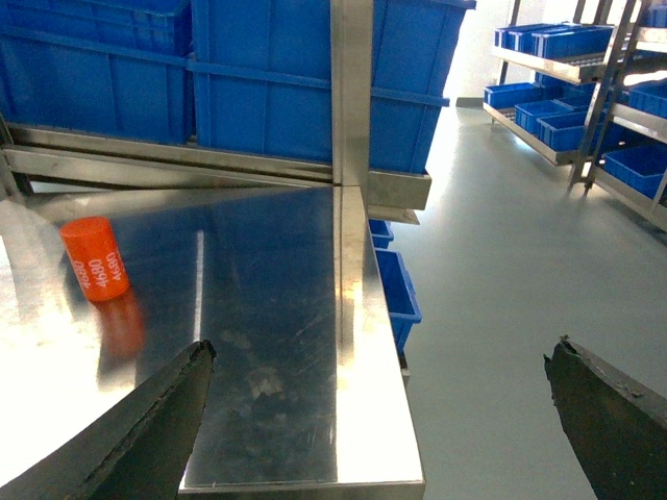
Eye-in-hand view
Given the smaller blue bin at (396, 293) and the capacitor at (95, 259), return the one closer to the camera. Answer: The capacitor
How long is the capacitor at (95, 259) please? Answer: 9.4cm
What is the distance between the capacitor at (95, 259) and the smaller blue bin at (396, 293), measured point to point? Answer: 93.4cm
